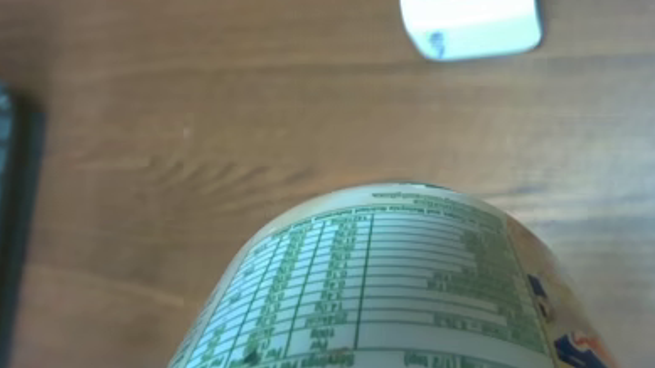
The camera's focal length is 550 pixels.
distance camera the surface at (120, 157)
Use m. Number only. -> 0.578
How far off is the surface at (325, 189) from the surface at (485, 360) (m)? Number only. -> 0.392
Of the two, the surface at (322, 220) and the surface at (298, 187), which is closest to the camera? -> surface at (322, 220)
The surface at (485, 360) is how far from the camera (m)? Number only. -> 0.061
How do the surface at (169, 4) and the surface at (325, 189) compare, which is closer to the camera? -> surface at (325, 189)
distance camera the surface at (191, 318)
Use m. Number only. -> 0.504
